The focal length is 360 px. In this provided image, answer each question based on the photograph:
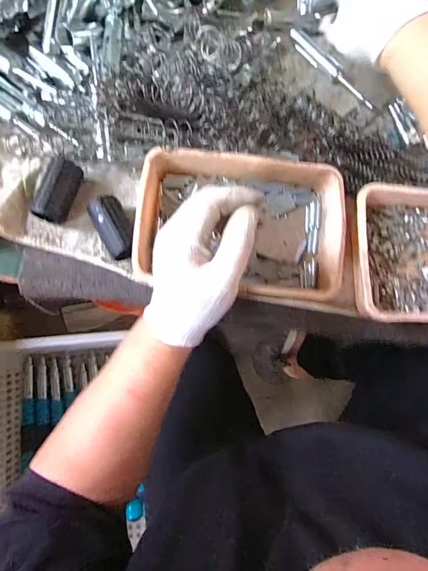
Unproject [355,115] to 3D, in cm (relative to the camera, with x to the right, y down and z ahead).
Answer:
(16.8, -20.1, 42.4)

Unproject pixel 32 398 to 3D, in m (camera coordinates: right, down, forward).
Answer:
(-0.463, 0.288, 0.912)

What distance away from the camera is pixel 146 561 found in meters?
0.237

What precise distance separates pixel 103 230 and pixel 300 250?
0.207m

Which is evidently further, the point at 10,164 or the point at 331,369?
the point at 331,369

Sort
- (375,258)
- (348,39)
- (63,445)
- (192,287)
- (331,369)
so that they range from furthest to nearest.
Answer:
(331,369) > (375,258) > (348,39) > (63,445) > (192,287)

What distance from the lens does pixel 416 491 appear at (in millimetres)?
237

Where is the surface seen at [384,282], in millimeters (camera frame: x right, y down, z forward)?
(183, -3, 383)

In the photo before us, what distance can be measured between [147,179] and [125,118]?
8.5 cm

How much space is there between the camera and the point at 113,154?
38.5cm

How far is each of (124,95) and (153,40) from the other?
73mm

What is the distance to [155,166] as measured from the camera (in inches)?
14.56

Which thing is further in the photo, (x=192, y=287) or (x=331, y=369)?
(x=331, y=369)

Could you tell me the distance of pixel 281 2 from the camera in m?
0.464

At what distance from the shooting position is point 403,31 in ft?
0.962

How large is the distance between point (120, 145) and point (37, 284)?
17.2 centimetres

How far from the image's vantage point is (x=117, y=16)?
0.393 metres

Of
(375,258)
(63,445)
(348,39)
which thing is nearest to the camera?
(63,445)

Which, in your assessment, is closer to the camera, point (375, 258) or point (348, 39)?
point (348, 39)

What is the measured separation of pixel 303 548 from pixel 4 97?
0.495 meters

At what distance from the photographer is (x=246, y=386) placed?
3.244 feet

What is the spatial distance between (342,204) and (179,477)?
0.300 metres

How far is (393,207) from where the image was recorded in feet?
1.313
